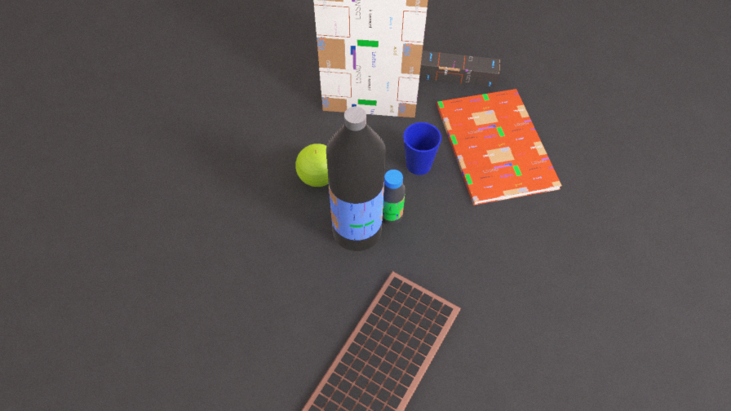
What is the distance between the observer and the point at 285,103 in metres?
1.244

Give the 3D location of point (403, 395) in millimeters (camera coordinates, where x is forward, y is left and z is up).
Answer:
(909, -57, -286)

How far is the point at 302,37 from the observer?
1.349m

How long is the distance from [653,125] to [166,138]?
0.974 metres

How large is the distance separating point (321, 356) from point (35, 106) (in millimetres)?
801

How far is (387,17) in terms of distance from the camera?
3.333ft

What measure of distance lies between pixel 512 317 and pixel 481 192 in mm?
243

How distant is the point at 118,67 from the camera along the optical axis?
129.7 centimetres

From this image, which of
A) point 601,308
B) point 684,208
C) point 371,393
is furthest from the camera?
point 684,208

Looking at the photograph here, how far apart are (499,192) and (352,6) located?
423mm

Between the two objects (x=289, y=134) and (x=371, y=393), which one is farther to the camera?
(x=289, y=134)

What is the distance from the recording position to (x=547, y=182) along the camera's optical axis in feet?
3.692

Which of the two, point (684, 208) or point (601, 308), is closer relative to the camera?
point (601, 308)

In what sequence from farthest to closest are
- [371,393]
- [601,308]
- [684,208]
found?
[684,208] → [601,308] → [371,393]

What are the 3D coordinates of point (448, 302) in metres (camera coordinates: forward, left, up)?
(0.993, -0.136, -0.159)

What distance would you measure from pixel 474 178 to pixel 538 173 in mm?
122

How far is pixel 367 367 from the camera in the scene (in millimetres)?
931

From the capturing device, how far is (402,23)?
1023mm

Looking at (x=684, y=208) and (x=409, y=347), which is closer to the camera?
(x=409, y=347)

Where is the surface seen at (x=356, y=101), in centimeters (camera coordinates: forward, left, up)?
(119.9, 1.7, 20.7)

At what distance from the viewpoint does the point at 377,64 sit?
1108mm

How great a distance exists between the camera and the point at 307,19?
1379 mm

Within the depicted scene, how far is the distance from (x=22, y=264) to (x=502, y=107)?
3.081ft
